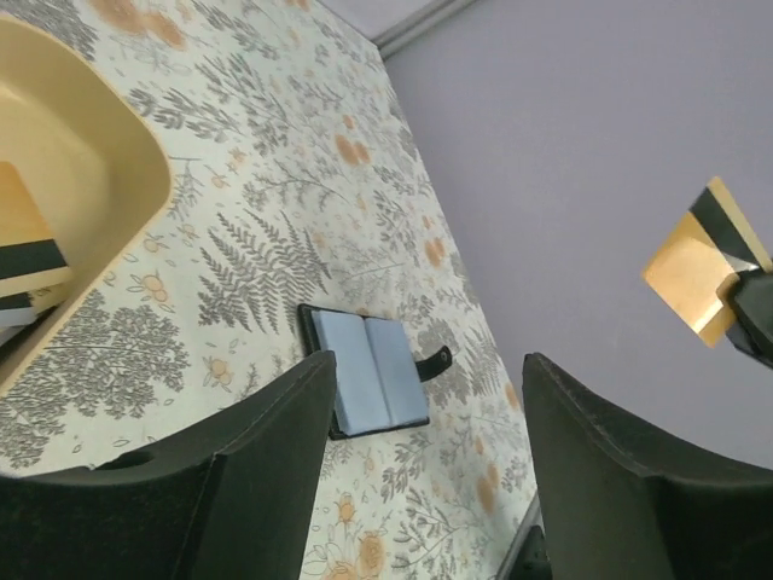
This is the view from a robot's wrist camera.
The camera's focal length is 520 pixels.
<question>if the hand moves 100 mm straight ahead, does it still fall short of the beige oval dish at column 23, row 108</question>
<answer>yes</answer>
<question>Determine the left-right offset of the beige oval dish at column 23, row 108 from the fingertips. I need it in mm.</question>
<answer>left by 200 mm</answer>
